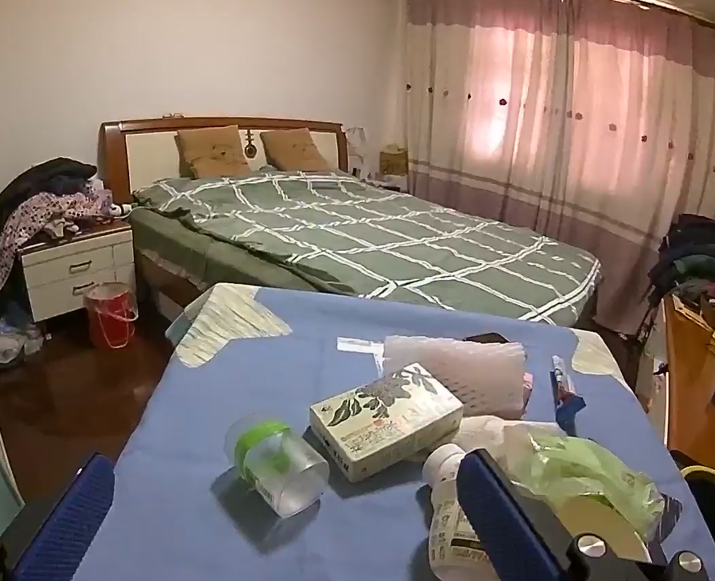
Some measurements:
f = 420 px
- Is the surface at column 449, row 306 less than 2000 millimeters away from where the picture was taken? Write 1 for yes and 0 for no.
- 1
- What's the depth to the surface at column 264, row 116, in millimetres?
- 2797 millimeters
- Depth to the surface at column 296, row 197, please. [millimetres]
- 2584 millimeters
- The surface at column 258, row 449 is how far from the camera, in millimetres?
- 299 millimeters
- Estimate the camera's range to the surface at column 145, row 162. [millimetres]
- 2158 millimeters
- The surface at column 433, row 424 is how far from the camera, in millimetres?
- 354 millimeters
